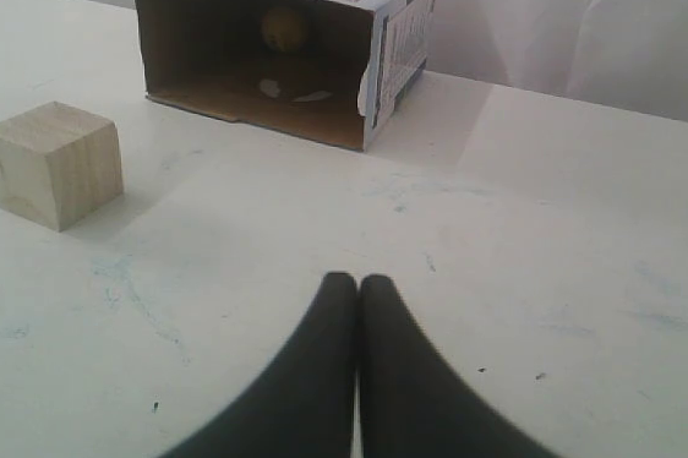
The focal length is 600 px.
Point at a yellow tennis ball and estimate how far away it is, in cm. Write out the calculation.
Location: (285, 26)
Edge pixels: (284, 6), (284, 52)
Span in the image = 52 - 6 = 46 px
Real span ≈ 5.4 cm
Depth = focal length * real span / span in the image = 600 * 5.4 / 46 = 70.4 cm
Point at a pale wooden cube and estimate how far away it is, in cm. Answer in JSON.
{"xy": [54, 154], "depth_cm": 40.3}
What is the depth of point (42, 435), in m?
0.293
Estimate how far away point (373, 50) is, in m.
0.508
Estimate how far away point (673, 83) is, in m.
0.727
